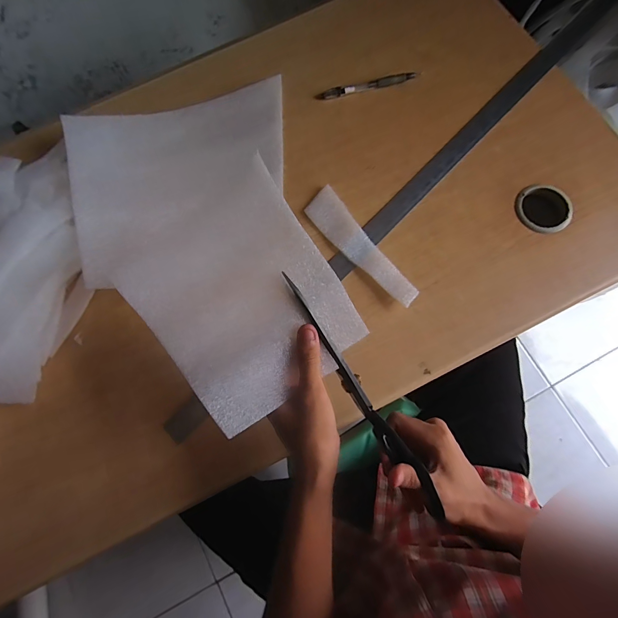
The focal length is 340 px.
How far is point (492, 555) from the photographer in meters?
0.333

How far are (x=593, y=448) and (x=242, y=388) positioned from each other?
4.076ft

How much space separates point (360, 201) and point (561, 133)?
279 millimetres

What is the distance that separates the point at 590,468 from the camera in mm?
1014

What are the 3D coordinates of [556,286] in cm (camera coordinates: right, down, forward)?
(30.4, -2.8, 41.3)

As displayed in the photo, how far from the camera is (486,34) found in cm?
47.7

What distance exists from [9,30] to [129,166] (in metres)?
0.789

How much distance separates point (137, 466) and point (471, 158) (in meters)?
0.563

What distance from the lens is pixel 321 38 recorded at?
20.05 inches

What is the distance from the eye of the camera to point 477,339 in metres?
0.397

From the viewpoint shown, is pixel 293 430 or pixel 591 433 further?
pixel 591 433

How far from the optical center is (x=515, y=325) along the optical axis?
0.402 meters

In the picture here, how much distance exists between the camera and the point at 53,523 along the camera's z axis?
0.367 meters

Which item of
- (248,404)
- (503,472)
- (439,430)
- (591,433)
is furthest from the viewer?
(591,433)

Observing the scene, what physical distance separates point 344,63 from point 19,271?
1.666 ft

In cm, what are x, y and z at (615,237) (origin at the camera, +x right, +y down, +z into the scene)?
(38.1, -8.9, 41.9)

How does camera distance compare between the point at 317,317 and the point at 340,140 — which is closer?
the point at 317,317

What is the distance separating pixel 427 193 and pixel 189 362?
14.24 inches

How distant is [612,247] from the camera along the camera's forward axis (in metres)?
0.416

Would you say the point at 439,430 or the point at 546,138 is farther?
the point at 546,138

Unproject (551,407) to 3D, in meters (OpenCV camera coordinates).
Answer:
(0.769, 0.313, 1.071)

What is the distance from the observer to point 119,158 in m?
0.436

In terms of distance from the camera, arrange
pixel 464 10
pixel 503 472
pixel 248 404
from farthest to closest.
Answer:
pixel 464 10, pixel 503 472, pixel 248 404
